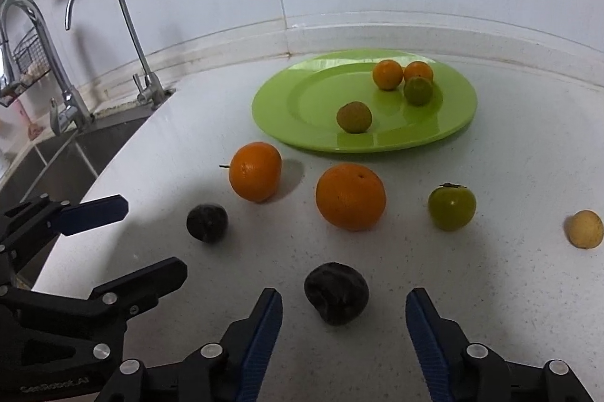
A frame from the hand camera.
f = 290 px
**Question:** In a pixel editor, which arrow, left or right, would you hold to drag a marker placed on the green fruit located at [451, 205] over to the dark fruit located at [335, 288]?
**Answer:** left

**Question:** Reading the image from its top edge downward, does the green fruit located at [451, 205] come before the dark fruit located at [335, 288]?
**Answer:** yes

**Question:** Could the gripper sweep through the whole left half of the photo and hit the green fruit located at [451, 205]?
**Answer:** no

